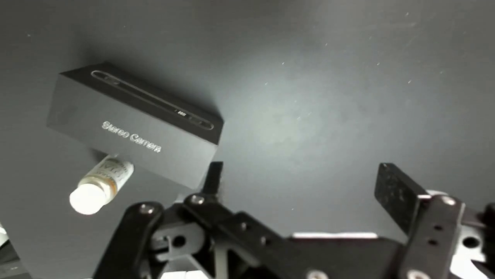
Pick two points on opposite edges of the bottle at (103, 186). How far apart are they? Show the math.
Actual span: about 5.2 cm
Endpoints: (88, 172), (114, 197)
Apparent span = sqrt((114 - 88)^2 + (197 - 172)^2) = 36 px
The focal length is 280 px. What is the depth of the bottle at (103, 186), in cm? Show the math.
Distance from the camera = focal length * actual span / apparent span = 280 * 5.2 / 36 = 40.4 cm
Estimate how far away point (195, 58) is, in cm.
41.9
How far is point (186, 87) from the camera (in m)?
0.434
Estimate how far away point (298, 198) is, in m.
0.512
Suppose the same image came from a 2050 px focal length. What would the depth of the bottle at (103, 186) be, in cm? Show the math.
Distance from the camera = focal length * actual span / apparent span = 2050 * 5.2 / 36 = 296.1 cm
